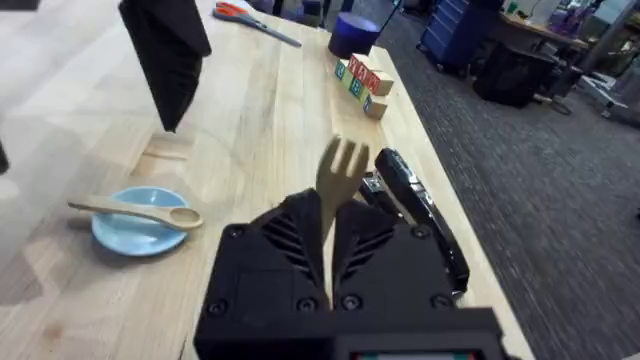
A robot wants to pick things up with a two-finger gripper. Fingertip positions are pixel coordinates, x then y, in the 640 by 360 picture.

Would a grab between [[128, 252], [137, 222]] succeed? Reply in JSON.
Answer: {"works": false, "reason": "too_narrow"}

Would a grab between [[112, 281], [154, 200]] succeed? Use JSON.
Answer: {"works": true}

